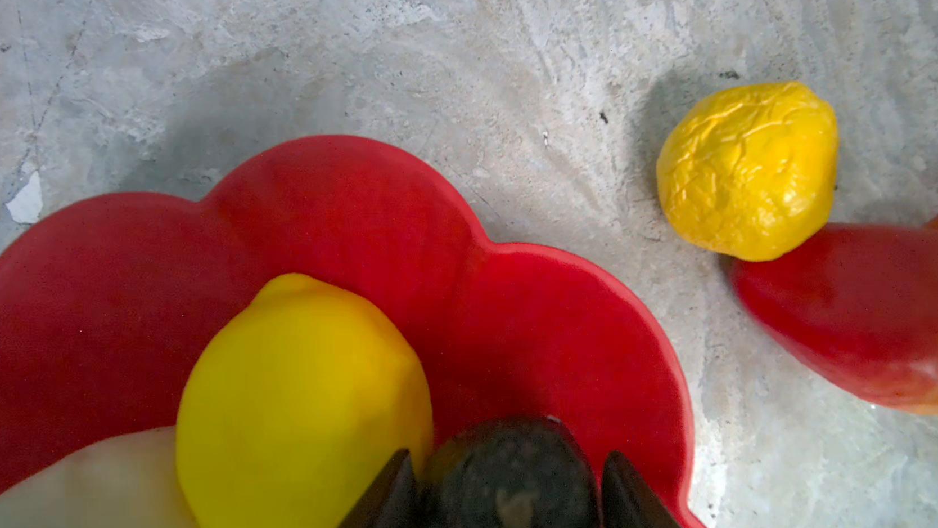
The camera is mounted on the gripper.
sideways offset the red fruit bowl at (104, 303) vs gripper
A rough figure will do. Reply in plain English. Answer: Estimate: 127 millimetres to the left.
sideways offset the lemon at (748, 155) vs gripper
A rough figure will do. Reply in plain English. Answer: Estimate: 75 millimetres to the right.
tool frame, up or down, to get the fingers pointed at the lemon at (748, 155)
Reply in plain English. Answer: Move the gripper up.
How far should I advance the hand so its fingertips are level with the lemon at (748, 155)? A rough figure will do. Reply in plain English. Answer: The lemon at (748, 155): 53 millimetres.
